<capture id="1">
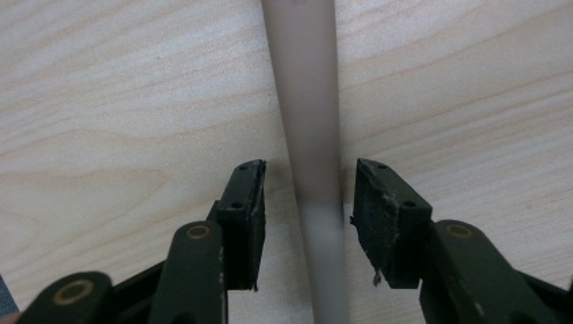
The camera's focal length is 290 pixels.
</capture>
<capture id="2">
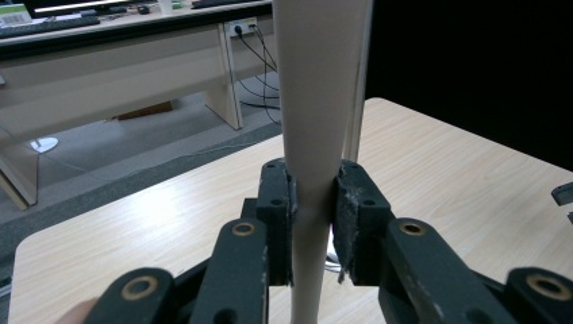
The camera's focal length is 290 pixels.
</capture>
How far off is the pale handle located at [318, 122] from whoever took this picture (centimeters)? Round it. 8 cm
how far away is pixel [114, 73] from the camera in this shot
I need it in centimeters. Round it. 142 cm
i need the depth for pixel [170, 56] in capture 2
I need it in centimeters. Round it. 153 cm
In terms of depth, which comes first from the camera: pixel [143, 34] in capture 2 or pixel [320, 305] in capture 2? pixel [320, 305] in capture 2
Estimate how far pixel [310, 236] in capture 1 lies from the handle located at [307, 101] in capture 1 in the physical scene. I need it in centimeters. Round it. 4 cm
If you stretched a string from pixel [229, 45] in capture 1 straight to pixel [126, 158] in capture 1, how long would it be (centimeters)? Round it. 6 cm
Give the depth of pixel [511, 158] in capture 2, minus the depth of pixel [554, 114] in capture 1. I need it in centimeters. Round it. 43 cm
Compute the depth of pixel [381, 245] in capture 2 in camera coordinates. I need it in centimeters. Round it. 8 cm
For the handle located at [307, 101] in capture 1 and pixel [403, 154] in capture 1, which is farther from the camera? pixel [403, 154] in capture 1
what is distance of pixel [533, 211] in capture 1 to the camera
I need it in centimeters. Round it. 12 cm
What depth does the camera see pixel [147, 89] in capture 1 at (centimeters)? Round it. 11 cm
